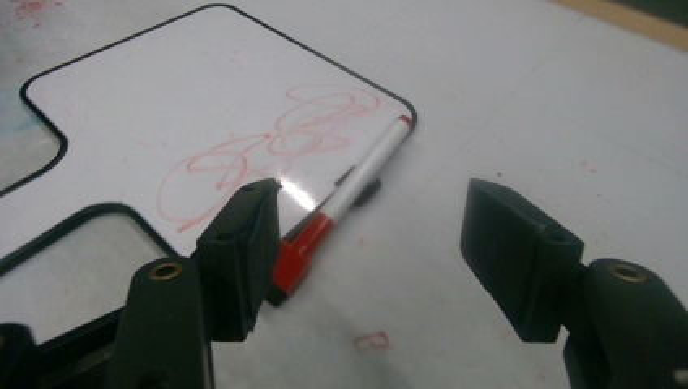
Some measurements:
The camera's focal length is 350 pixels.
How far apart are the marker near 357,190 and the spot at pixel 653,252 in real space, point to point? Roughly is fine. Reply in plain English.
Around 15 cm.
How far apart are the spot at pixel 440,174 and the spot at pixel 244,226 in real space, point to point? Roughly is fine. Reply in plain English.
Around 14 cm.
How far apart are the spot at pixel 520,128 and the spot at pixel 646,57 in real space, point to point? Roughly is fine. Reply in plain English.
Around 16 cm.
